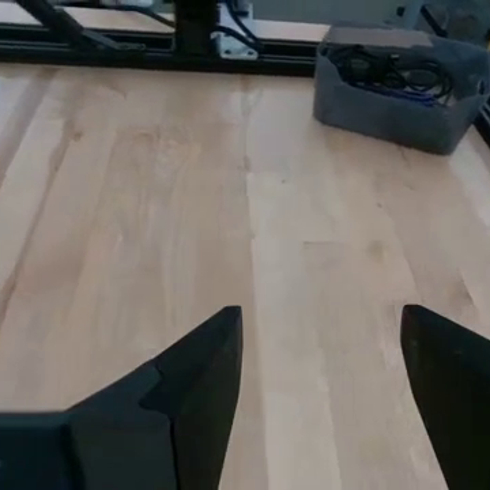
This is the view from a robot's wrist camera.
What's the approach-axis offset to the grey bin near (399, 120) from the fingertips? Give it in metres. Close to 0.407 m.
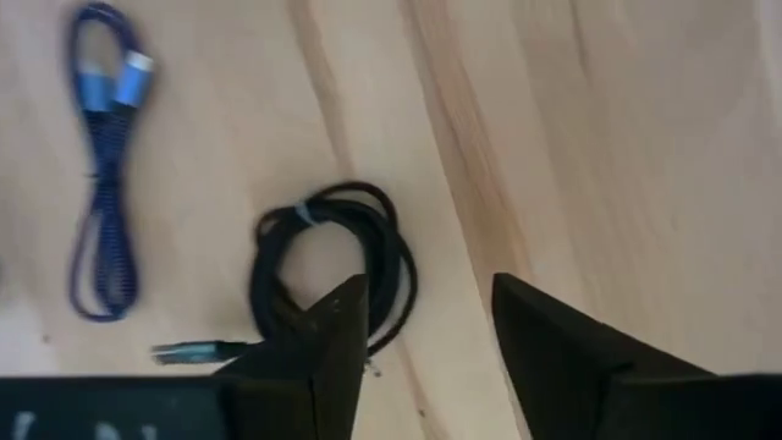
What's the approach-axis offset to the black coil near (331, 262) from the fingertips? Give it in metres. Close to 0.085 m.
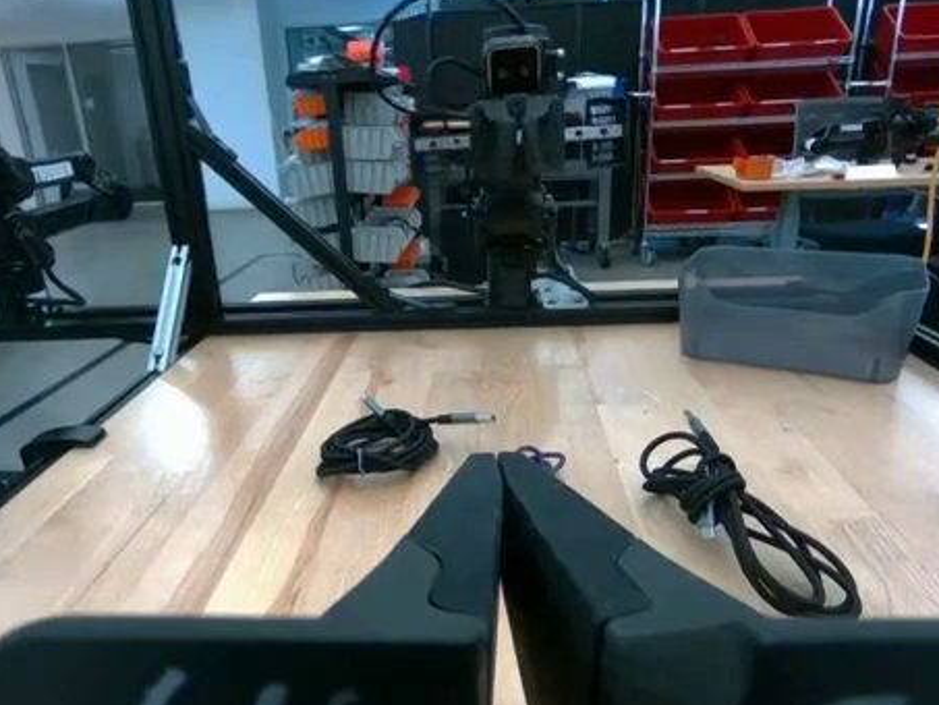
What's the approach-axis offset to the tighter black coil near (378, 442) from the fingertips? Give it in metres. Close to 0.317 m.
